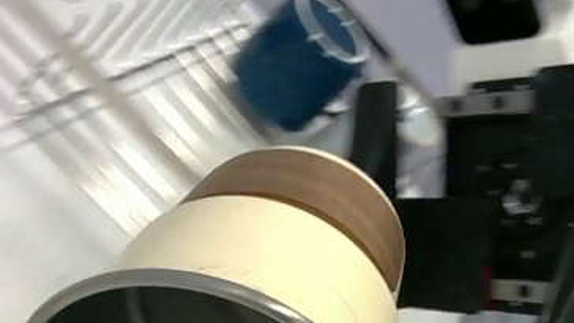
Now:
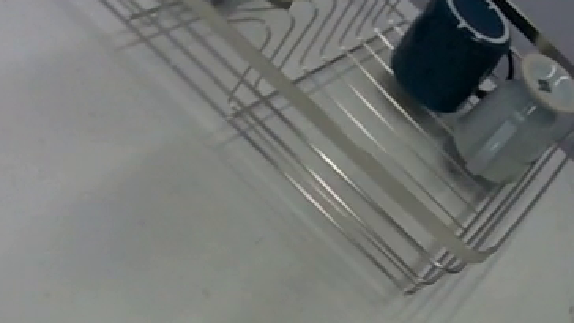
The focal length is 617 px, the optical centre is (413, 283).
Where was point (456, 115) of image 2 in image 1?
[303, 135]
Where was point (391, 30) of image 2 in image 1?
[228, 33]
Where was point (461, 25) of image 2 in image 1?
[311, 38]
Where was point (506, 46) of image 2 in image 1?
[359, 67]
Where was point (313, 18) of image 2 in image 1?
[134, 7]
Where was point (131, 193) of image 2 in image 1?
out of view
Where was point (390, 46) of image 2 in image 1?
[226, 50]
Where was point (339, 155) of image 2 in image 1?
[165, 172]
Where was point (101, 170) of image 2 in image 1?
out of view
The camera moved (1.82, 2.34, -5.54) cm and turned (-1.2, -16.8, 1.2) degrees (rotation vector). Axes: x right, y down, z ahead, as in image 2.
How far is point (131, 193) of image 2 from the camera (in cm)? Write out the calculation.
Match in image 1: out of view, so can't triangulate
Depth: about 42.2 cm
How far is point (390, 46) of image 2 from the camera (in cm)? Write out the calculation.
Match in image 1: (226, 50)
Lens distortion: small
Corrected for the turn = (226, 50) rotated by (1.2, 16.8, -1.2) degrees = (407, 48)
Shift in x = 407 - 390 = 17 px
Pixels from centre = 407 - 413 = -6 px
Depth = (focal length * move right - pixels from centre * move ahead) / shift = (617 * 1.82 - (-6) * (-5.54)) / 17 = (1122.94 - 33.24) / 17 = 1089.7 / 17 = 64.1 cm
